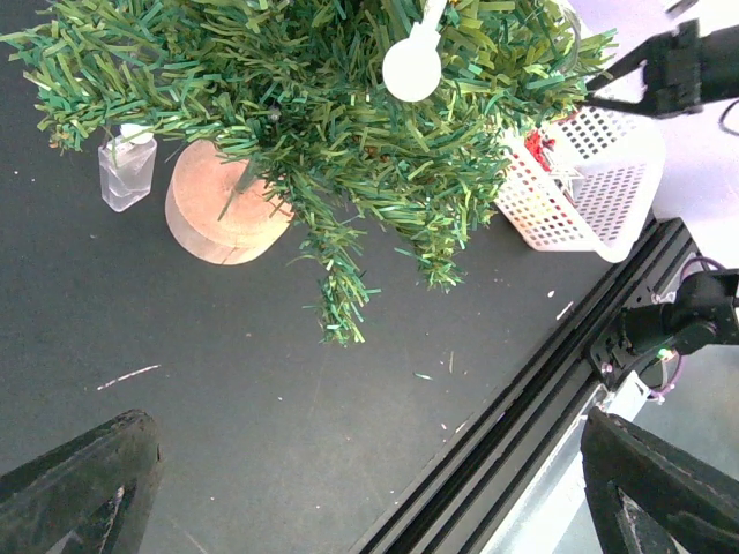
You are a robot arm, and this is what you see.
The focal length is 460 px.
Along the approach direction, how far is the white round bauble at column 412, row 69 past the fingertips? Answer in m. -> 0.058 metres
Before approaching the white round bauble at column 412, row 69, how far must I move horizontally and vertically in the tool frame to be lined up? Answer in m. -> right by 0.009 metres / up by 0.070 metres
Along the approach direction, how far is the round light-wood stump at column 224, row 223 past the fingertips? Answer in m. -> 0.247 metres
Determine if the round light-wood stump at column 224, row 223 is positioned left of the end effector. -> yes
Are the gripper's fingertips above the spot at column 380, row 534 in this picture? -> yes
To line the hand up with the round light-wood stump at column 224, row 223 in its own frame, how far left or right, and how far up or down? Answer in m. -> left by 0.113 metres / down by 0.035 metres
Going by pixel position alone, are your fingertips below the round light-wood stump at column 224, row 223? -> yes
